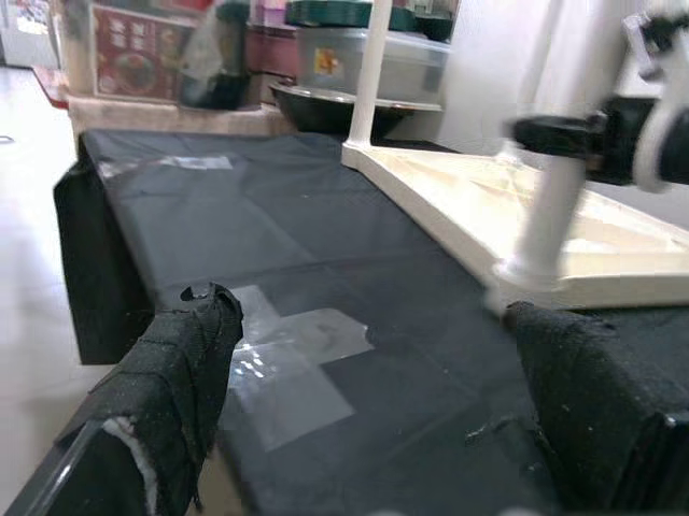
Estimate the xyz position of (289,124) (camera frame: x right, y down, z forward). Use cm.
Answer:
(-11.6, -26.7, 87.8)

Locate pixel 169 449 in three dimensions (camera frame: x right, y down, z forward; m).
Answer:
(-0.027, 0.029, 0.066)

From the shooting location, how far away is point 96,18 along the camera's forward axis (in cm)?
73.2

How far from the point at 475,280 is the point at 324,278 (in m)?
0.131

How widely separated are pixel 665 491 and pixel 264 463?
0.502 ft

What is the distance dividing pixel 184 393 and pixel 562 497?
69 millimetres

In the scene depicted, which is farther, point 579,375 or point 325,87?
point 325,87

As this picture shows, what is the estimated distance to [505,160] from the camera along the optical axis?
2.294 feet

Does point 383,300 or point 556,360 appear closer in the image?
point 556,360

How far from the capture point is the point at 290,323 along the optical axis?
272mm

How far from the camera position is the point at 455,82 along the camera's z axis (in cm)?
84.8

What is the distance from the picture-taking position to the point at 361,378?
0.236 metres

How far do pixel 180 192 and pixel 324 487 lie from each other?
0.341 meters

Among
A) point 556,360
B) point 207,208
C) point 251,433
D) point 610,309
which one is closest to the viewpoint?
point 556,360

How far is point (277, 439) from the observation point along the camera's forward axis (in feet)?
0.633

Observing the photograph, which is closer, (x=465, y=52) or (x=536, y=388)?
(x=536, y=388)

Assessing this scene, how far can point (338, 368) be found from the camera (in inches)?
9.47

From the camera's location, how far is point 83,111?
2.458ft

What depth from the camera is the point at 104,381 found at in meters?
0.066

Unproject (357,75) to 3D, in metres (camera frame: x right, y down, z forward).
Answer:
(0.019, -0.321, 0.773)

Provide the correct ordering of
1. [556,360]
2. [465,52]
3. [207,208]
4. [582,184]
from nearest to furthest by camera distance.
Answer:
[556,360]
[582,184]
[207,208]
[465,52]

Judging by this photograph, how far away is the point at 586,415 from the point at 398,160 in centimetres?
57.4

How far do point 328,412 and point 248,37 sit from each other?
34.98 inches
